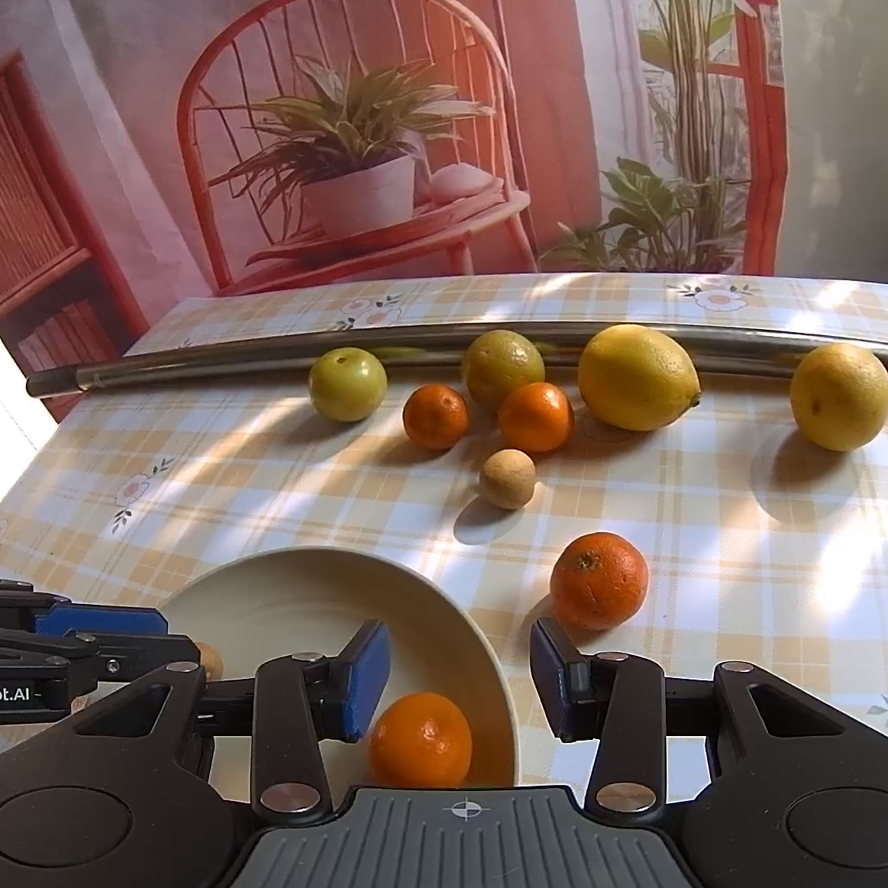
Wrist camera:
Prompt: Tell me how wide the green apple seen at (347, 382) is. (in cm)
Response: 4.7 centimetres

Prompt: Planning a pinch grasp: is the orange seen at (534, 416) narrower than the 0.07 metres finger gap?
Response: yes

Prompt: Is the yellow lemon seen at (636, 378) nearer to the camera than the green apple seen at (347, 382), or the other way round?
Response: the yellow lemon

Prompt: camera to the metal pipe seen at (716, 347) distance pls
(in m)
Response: 0.295 metres

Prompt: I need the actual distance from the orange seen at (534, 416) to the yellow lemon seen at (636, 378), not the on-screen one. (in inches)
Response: 2.1 inches

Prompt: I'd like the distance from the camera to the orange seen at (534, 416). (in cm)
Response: 27.8 centimetres

